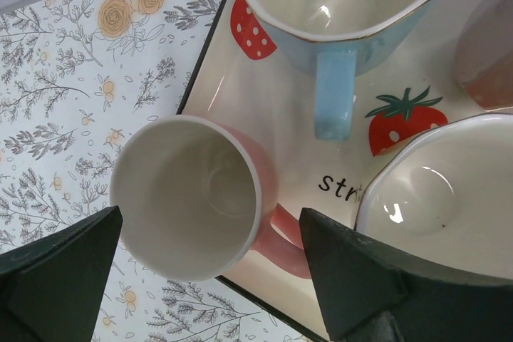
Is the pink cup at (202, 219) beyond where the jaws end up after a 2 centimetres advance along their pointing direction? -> Yes
